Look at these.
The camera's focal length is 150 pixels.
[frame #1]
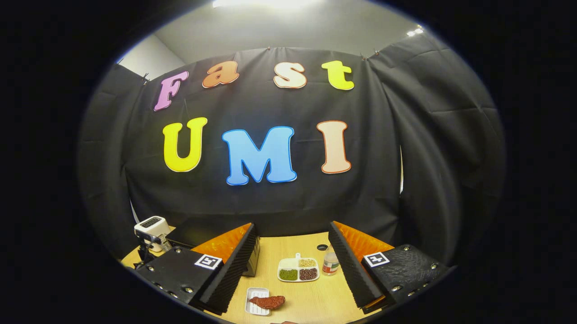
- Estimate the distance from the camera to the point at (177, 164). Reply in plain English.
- The camera depth at the point at (177, 164) is 24.3 inches.
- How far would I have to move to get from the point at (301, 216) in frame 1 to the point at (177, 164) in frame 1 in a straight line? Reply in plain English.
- From the point at (301, 216) in frame 1 to the point at (177, 164) in frame 1 it is 29.7 inches.
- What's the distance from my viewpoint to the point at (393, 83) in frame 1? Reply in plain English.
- From the lens, the point at (393, 83) in frame 1 is about 22.4 inches away.
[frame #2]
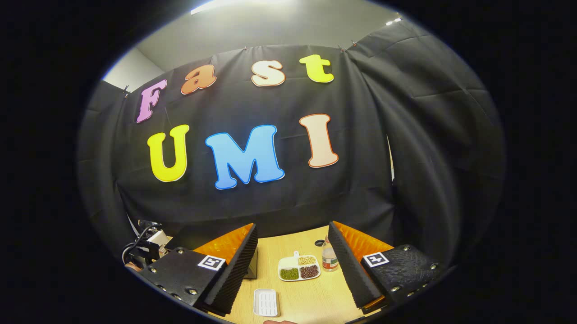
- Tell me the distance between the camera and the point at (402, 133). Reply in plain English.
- Looking through the camera, the point at (402, 133) is about 21.8 inches away.
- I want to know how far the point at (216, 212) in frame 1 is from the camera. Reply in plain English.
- The point at (216, 212) in frame 1 is at a depth of 26.1 inches.
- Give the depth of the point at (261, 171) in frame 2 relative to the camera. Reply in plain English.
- The camera is separated from the point at (261, 171) in frame 2 by 26.4 inches.
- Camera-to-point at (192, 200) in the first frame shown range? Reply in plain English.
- The point at (192, 200) in the first frame shown appears at a camera distance of 25.3 inches.
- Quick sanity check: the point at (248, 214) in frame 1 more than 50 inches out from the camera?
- no
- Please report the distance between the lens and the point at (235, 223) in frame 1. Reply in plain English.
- In camera coordinates, the point at (235, 223) in frame 1 has a depth of 26.6 inches.
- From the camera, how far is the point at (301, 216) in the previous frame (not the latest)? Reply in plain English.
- The range from the camera to the point at (301, 216) in the previous frame (not the latest) is 27.6 inches.
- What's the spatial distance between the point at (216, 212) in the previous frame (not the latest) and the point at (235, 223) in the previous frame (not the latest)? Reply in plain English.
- distance from the point at (216, 212) in the previous frame (not the latest) to the point at (235, 223) in the previous frame (not the latest) is roughly 5.0 inches
